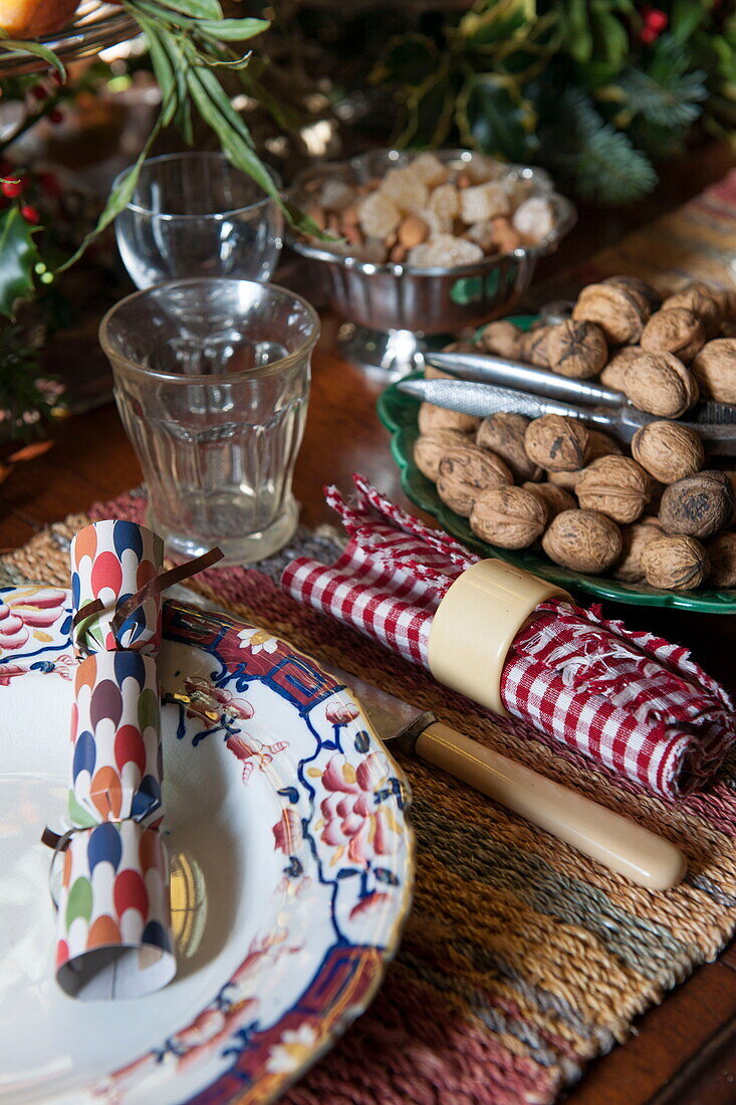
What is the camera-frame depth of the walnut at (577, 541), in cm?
52.2
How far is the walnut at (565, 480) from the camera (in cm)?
56.9
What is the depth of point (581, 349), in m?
0.600
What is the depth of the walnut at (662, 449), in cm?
54.0
